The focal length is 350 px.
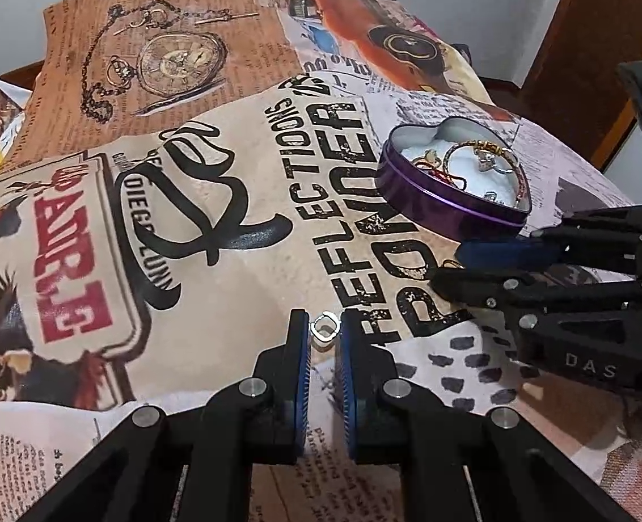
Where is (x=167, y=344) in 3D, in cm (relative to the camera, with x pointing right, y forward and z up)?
(-7.0, 14.7, -3.9)

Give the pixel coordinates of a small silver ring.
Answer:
(324, 325)

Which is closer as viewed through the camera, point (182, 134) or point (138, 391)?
point (138, 391)

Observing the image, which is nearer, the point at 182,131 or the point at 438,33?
the point at 182,131

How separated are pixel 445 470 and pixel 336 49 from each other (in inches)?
22.61

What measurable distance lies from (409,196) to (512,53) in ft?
7.22

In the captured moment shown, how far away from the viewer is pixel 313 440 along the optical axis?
113 millimetres

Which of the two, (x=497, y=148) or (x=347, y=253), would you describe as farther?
(x=497, y=148)

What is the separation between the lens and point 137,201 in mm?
186

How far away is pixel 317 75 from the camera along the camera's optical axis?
13.86 inches

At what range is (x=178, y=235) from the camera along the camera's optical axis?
191mm

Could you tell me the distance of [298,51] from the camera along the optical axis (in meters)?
0.40

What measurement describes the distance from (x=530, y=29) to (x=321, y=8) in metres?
1.80

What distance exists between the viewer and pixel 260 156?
210mm

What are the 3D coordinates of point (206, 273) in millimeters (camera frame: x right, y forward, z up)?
(-55, 162, -6)

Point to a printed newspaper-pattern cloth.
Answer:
(224, 276)

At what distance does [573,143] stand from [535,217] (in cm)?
192.0

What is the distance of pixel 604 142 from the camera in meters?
0.88

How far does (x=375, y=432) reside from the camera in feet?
0.24
